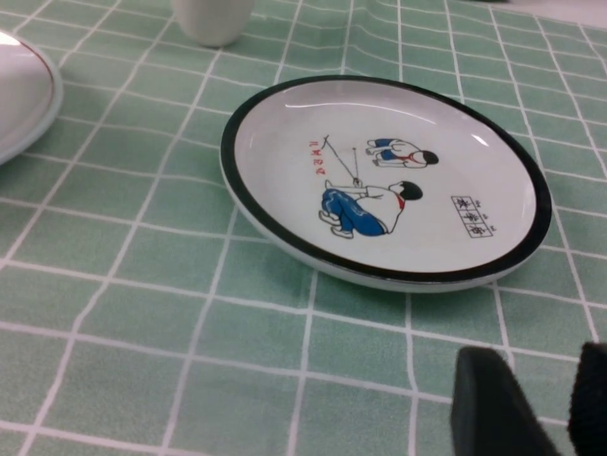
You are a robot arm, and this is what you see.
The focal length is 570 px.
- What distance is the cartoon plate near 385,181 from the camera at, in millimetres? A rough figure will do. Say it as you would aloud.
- three hundred forty-seven millimetres
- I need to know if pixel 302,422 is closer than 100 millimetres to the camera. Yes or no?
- no
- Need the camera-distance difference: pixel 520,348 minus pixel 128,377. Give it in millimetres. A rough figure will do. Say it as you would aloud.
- thirty-six millimetres
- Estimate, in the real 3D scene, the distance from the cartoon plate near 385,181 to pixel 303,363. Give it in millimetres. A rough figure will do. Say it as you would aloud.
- one hundred forty millimetres
